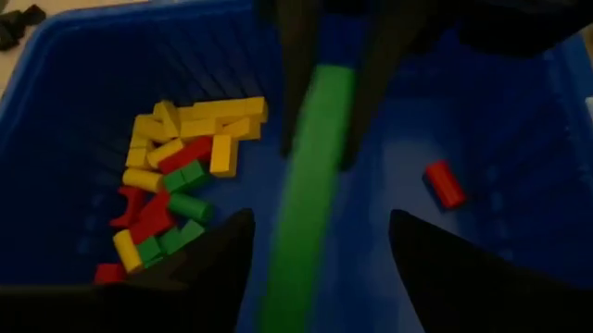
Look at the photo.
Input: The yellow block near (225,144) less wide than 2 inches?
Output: yes
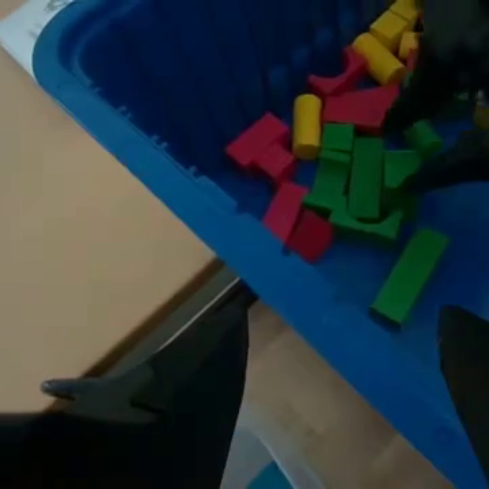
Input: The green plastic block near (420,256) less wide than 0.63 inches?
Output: no
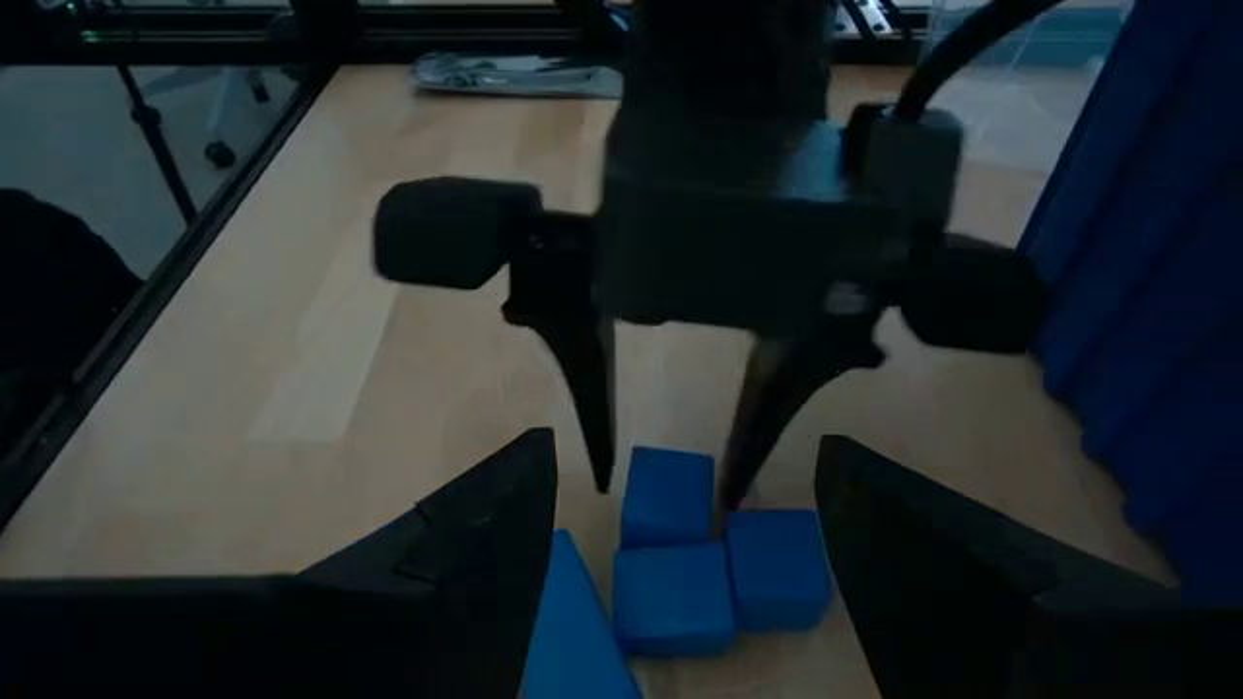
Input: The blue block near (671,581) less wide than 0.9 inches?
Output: no
